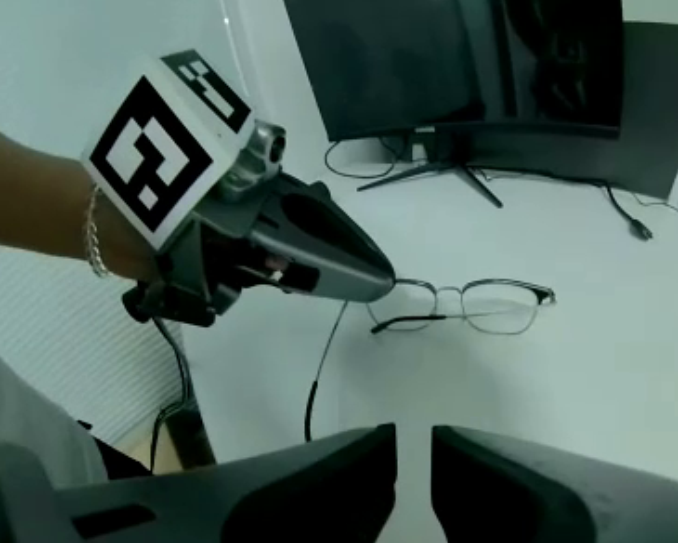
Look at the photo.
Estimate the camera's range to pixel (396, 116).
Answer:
0.500 meters
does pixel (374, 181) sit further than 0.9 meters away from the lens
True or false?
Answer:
false
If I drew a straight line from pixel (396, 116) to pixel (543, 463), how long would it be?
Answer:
0.572 meters
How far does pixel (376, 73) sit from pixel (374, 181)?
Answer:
0.233 meters
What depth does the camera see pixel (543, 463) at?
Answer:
0.051 meters
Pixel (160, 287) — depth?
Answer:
0.203 meters
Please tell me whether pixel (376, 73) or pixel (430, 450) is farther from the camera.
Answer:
pixel (376, 73)
